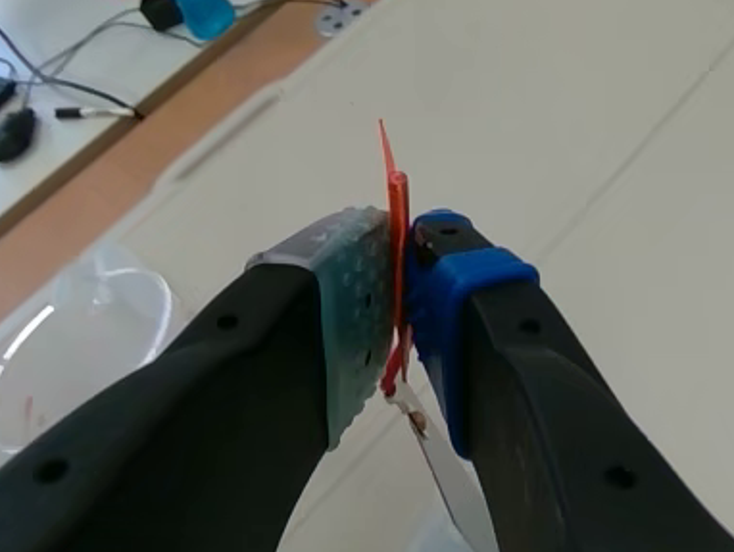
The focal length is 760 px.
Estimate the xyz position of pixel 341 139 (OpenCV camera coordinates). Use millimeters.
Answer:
(-17, -91, 503)

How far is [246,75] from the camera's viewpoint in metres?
0.991

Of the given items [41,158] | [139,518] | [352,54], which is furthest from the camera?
[41,158]

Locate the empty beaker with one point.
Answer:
(62, 341)

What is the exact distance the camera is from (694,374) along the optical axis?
1.065ft

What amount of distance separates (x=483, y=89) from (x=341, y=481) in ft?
0.856

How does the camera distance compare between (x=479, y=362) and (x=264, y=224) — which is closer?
(x=479, y=362)

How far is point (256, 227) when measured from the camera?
485 millimetres

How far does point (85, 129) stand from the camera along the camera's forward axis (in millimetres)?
1037

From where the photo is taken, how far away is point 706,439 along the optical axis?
0.308 meters

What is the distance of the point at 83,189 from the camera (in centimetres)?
97.7

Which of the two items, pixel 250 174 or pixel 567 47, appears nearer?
pixel 567 47

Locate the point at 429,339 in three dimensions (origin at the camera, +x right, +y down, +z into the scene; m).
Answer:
(0.010, 0.010, 0.115)

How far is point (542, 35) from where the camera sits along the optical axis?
1.599ft

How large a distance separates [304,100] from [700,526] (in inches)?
19.99

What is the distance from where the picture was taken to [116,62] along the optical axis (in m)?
1.113

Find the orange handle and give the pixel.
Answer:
[396, 225]

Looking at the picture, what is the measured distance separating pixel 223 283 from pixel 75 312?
0.336 feet

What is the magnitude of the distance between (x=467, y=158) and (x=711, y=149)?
0.466 feet
